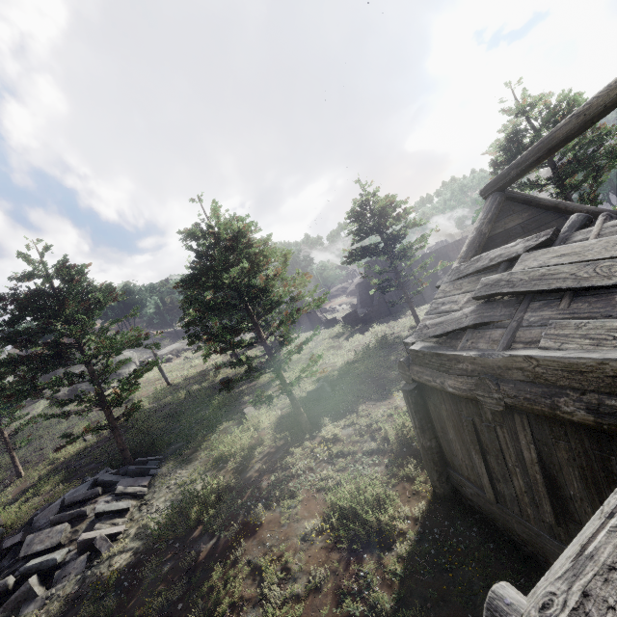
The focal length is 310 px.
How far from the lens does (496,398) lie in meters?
4.54

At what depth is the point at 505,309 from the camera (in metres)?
4.93

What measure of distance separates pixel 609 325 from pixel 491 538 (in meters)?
4.91

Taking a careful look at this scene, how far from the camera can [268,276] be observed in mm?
10852

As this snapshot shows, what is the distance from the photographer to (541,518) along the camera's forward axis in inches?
178

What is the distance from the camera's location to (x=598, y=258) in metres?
3.96

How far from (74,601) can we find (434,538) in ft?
31.4

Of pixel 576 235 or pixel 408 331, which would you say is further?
pixel 408 331

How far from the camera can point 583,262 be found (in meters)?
4.08

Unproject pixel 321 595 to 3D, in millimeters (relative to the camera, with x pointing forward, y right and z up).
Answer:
(5801, 245, -5393)

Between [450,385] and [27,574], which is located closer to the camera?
[450,385]

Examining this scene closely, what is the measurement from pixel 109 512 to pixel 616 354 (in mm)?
14466

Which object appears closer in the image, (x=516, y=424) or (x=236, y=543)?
(x=516, y=424)

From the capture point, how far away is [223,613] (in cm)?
625

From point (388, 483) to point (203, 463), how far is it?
8.09 metres

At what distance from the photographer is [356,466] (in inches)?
361

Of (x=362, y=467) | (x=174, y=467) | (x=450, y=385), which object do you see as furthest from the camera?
(x=174, y=467)

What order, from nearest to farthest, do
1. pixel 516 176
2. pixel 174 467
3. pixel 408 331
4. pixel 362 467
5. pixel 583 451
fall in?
1. pixel 583 451
2. pixel 516 176
3. pixel 362 467
4. pixel 174 467
5. pixel 408 331

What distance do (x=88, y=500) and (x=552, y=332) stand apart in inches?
620

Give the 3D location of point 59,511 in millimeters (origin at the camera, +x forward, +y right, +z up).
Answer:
(11641, -9403, -7657)

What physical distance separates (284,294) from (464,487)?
797 centimetres

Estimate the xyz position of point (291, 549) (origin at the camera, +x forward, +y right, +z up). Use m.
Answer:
(6.96, -0.38, -5.45)

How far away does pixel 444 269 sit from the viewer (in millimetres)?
37375
